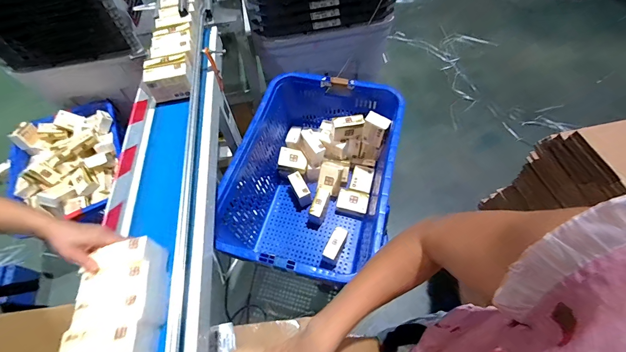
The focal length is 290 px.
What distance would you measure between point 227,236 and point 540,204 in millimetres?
860

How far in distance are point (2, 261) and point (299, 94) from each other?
162.2 cm

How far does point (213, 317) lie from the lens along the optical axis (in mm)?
1315

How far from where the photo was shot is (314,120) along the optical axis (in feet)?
4.170

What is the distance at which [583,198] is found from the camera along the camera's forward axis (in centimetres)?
62.9

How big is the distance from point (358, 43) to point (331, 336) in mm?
1364

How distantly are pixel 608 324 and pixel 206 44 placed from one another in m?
1.133

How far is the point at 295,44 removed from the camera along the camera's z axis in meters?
1.393

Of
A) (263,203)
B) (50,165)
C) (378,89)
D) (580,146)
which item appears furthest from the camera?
(50,165)

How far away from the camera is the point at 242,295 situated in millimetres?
1404

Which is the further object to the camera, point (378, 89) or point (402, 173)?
point (402, 173)

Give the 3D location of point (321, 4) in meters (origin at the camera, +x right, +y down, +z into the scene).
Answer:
(0.034, -0.708, 1.218)

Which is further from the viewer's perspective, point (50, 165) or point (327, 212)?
point (50, 165)

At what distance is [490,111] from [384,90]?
1.178 m

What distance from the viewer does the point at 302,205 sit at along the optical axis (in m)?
1.230

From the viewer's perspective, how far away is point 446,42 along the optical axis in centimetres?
231.8

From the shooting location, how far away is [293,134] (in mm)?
1282

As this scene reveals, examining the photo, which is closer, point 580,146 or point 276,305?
point 580,146

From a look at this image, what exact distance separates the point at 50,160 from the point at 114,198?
3.292 ft

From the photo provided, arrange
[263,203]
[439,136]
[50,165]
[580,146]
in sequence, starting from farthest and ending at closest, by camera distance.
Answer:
1. [439,136]
2. [50,165]
3. [263,203]
4. [580,146]

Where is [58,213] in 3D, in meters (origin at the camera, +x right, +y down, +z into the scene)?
(-1.095, 0.159, 1.266)

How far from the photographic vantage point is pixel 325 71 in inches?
60.88

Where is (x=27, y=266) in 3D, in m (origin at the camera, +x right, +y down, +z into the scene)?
(-1.336, 0.424, 1.377)
